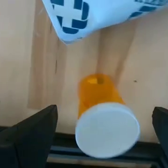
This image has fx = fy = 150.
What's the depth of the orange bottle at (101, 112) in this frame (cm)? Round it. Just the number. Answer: 12
